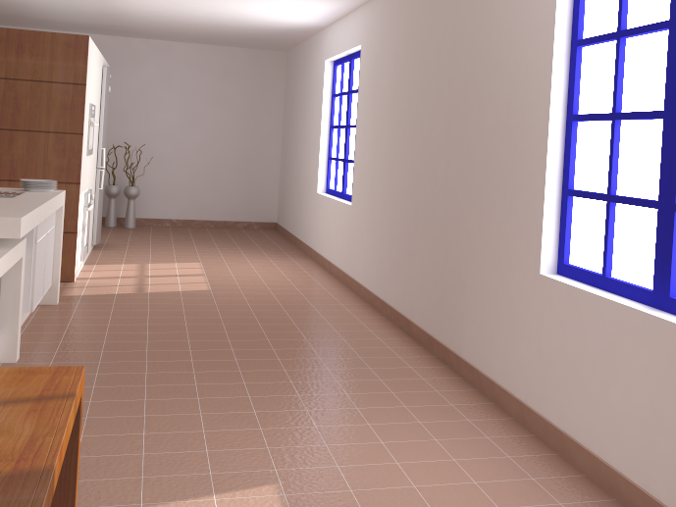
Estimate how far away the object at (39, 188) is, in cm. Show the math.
Edges: (23, 191), (57, 187)
Real span ≈ 23.3 cm
Span in the image = √((57 − 23)² + (191 − 187)²) = 34 px
Focal length ≈ 870 px
Depth = focal length × real span / span in the image = 870 × 23.3 / 34 = 596.2 cm
